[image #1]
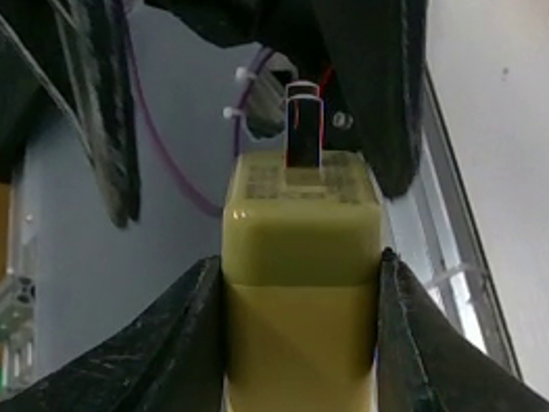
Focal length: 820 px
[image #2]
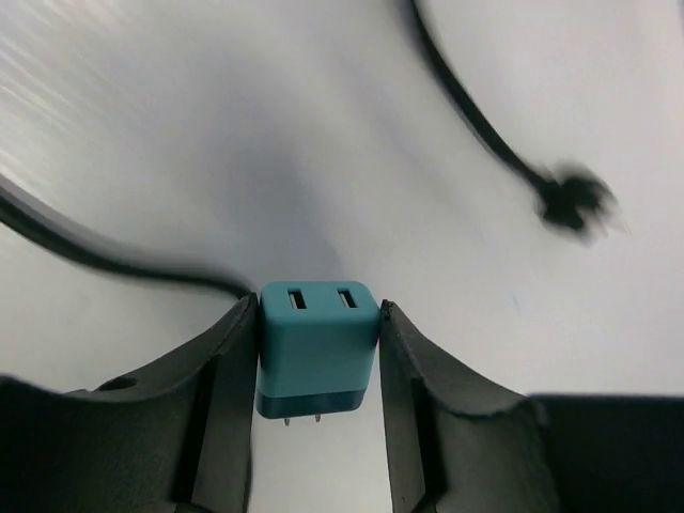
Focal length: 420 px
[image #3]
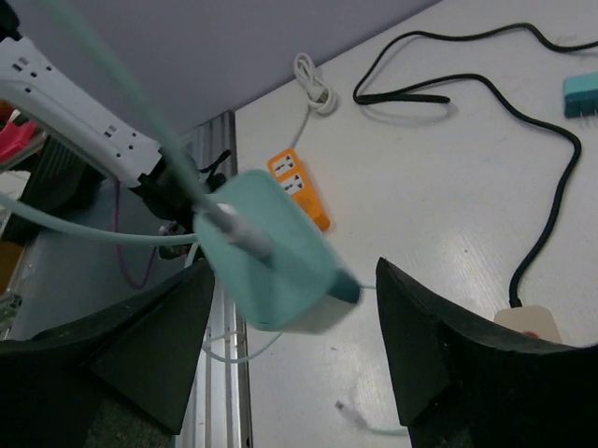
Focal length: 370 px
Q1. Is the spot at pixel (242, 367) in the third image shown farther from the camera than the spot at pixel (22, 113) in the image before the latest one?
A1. yes

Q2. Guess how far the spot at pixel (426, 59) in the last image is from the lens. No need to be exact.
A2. 60 centimetres

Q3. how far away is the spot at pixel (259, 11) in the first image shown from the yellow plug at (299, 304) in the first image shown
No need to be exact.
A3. 38 centimetres

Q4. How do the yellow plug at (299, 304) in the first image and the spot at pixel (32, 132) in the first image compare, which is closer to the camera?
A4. the yellow plug at (299, 304) in the first image

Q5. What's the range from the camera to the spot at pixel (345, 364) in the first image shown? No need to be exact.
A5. 14 centimetres

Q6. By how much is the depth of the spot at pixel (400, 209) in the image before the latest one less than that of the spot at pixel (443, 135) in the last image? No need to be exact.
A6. 29 centimetres

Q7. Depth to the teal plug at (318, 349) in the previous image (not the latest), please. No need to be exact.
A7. 14 centimetres

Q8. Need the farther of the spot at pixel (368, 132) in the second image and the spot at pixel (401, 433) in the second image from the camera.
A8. the spot at pixel (368, 132) in the second image

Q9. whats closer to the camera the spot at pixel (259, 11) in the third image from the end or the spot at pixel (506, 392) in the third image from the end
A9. the spot at pixel (506, 392) in the third image from the end

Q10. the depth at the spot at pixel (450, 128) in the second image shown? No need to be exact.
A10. 20 centimetres

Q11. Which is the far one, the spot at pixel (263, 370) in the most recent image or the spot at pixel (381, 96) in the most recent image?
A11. the spot at pixel (381, 96) in the most recent image

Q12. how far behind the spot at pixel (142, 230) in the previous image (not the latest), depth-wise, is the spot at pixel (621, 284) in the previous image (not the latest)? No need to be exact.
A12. 16 centimetres

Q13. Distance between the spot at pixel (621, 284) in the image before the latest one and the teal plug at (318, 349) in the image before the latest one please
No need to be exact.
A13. 29 centimetres

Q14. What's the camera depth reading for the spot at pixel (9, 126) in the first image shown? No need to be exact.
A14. 96 centimetres

